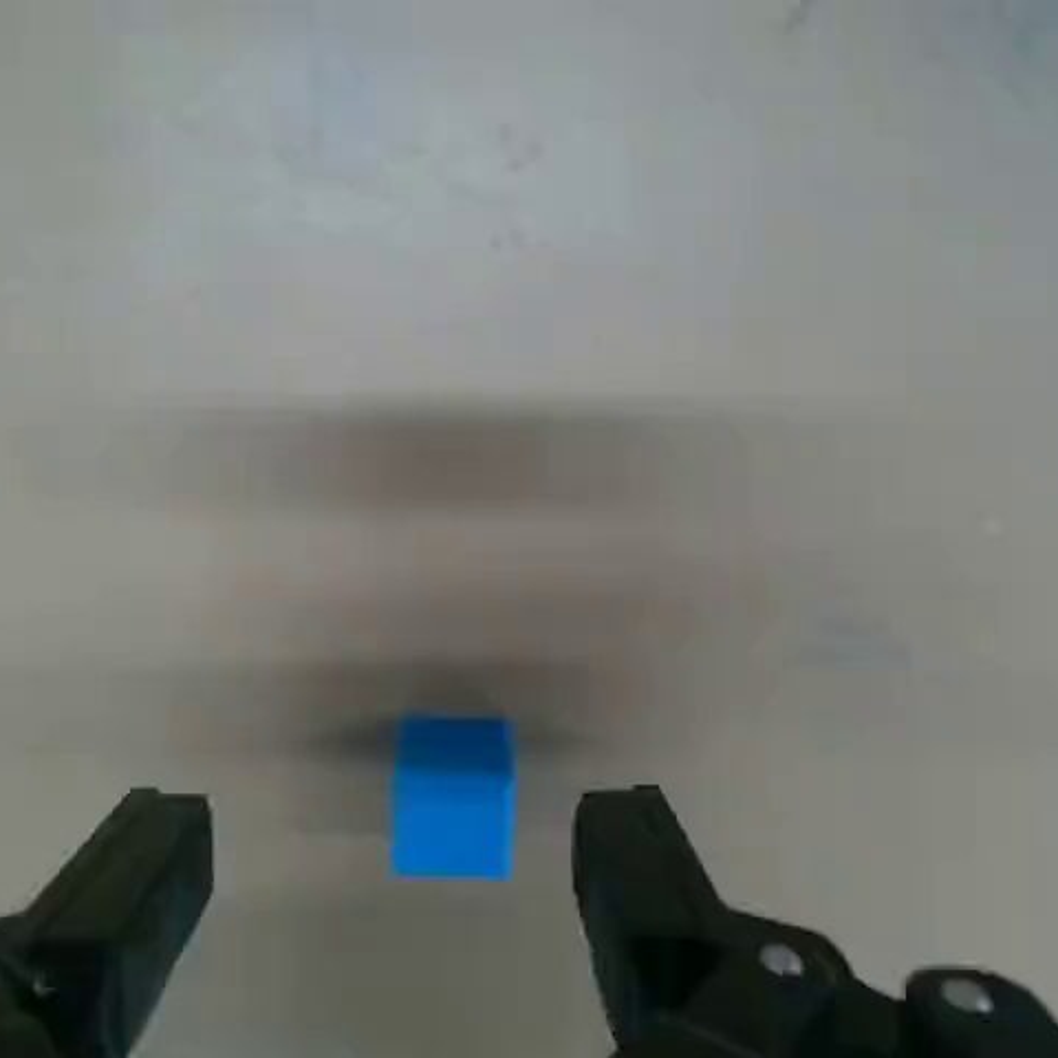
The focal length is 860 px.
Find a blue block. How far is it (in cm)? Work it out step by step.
Position in the image: (455, 772)
Opposite edges: (454, 719), (454, 876)
Size in pixels = 876 − 719 = 157 px
Real size ≈ 4.7 cm
Depth = focal length × real size ÷ size in pixels = 860 × 4.7 ÷ 157 = 25.7 cm
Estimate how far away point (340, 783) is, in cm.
28.2
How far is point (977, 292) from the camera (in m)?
0.24
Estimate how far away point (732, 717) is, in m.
0.28
